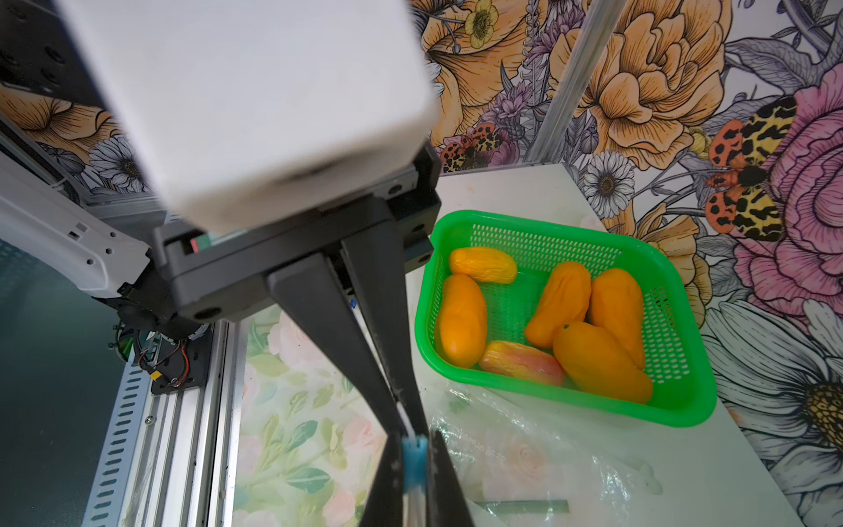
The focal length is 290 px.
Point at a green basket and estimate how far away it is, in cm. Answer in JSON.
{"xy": [540, 244], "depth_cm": 49.6}
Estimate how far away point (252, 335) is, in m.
0.46
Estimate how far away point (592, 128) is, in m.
0.59
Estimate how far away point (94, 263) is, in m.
0.30
